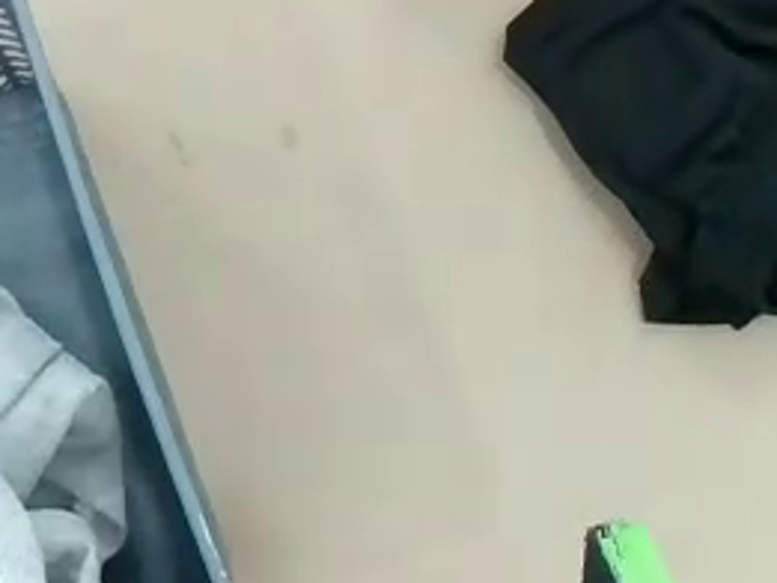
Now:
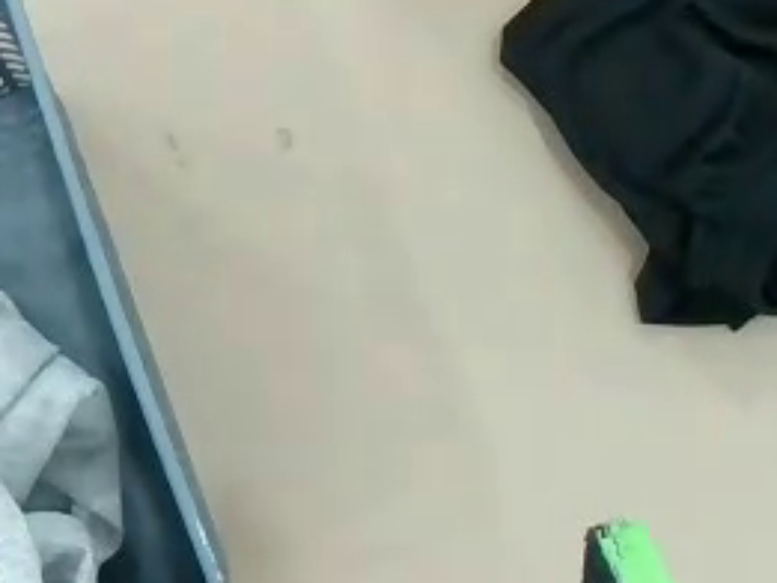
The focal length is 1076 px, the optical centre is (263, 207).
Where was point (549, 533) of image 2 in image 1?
[552, 534]
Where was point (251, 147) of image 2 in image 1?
[254, 145]
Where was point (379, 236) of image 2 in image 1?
[382, 235]
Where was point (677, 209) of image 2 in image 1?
[680, 209]
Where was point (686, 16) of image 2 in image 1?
[689, 16]
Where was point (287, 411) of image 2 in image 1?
[289, 410]
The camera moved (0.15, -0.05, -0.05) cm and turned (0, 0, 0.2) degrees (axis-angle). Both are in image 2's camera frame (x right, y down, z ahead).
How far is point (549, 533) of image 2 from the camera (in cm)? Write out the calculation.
Match in image 1: (552, 534)
Lens distortion: too large to triangulate
Estimated depth ≈ 50.1 cm
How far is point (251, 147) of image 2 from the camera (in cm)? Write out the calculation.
Match in image 1: (254, 145)
Lens distortion: small
With the camera's turn undone = (254, 145) rotated by (0, 0, -0.2) degrees = (254, 145)
Disparity in x = 254 − 251 = 3 px, too small to triangulate
Estimated depth ≈ 55.1 cm
